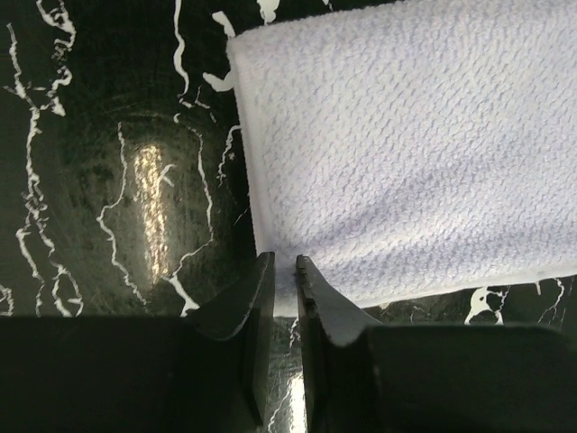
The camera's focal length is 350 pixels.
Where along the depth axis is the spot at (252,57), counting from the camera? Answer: approximately 13.3 cm
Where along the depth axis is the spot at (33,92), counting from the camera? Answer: approximately 13.4 cm
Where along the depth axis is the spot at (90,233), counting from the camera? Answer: approximately 15.2 cm
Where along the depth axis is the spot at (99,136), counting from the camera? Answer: approximately 14.2 cm
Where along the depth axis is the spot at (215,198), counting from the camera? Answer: approximately 15.6 cm
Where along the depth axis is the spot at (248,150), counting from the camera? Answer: approximately 14.3 cm
